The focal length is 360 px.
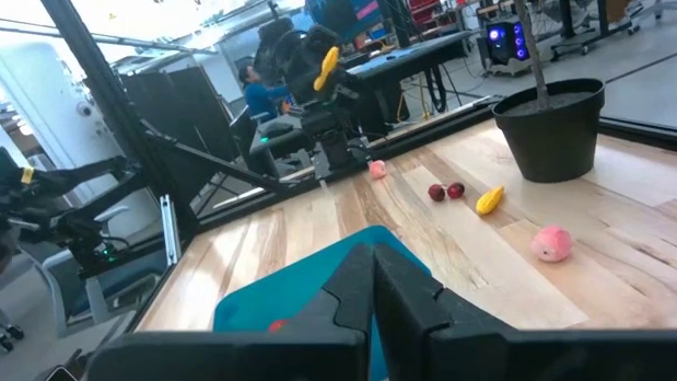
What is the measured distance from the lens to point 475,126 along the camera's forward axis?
72.9 cm

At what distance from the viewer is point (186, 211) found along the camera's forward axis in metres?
0.745

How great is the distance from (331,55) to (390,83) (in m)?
0.655

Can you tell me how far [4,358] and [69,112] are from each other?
2.192 metres

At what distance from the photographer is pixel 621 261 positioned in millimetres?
297

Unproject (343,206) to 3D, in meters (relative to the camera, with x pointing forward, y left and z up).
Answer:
(0.616, -0.009, -0.028)

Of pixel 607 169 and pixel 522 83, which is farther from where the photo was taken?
pixel 522 83

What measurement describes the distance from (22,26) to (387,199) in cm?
415.0

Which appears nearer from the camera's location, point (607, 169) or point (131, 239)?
point (607, 169)

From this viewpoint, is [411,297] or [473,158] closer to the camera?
[411,297]

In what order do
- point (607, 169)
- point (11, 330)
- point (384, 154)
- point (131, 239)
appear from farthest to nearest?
point (11, 330)
point (131, 239)
point (384, 154)
point (607, 169)

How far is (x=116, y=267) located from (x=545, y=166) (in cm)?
84.5

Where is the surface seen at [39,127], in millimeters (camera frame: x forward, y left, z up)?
(3216, 2744, 578)

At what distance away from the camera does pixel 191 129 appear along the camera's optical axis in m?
3.736

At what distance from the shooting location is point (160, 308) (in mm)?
527

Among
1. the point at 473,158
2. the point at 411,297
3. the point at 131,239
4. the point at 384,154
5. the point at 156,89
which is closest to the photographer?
the point at 411,297

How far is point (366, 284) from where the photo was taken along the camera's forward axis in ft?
0.250

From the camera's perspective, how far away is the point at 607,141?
478mm

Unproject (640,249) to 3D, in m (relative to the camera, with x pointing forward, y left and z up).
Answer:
(0.300, -0.257, -0.050)

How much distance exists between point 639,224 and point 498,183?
0.179 meters

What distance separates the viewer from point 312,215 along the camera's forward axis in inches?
24.92

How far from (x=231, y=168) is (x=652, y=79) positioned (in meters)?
3.396

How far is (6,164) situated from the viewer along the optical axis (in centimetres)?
63.8
